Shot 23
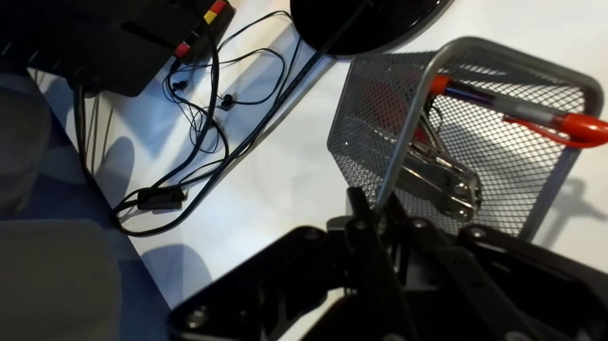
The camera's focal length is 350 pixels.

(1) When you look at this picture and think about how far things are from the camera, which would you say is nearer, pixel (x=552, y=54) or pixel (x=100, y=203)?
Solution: Pixel (x=552, y=54).
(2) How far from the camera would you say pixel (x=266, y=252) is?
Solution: ~0.112 metres.
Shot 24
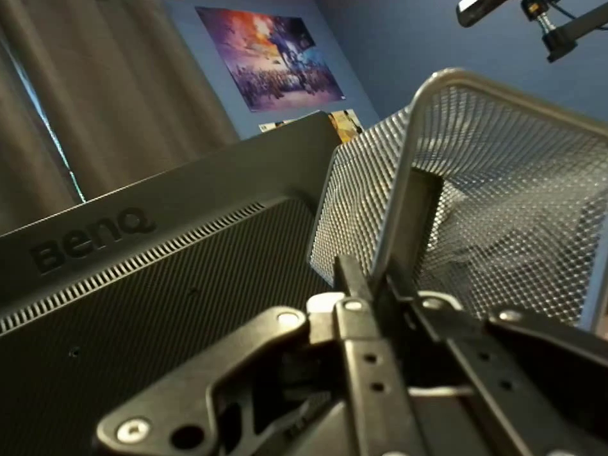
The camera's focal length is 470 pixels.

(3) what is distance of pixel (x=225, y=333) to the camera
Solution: ~0.391 metres.
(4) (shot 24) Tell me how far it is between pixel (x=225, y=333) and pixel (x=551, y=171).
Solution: ~0.274 metres.
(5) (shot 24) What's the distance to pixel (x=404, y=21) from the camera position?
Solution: ~2.957 metres.
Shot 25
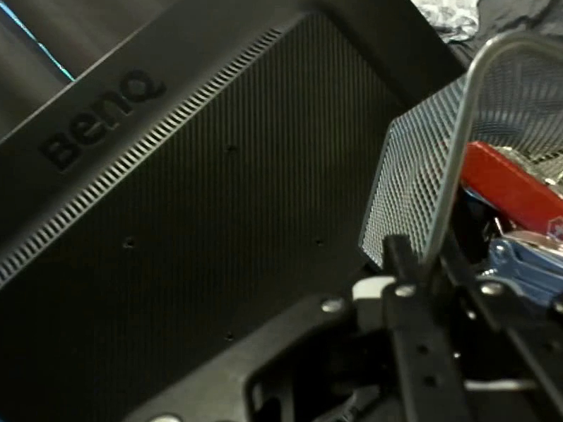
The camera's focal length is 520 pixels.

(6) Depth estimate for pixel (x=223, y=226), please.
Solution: ~0.391 metres.
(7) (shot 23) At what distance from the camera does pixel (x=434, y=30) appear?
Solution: ~0.331 metres.
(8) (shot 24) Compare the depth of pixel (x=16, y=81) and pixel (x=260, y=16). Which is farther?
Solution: Pixel (x=260, y=16).
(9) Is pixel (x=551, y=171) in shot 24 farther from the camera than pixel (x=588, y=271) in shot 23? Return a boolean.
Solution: True
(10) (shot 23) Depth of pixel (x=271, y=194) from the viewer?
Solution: ~0.406 metres.
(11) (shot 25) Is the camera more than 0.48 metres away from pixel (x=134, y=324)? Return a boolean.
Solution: False
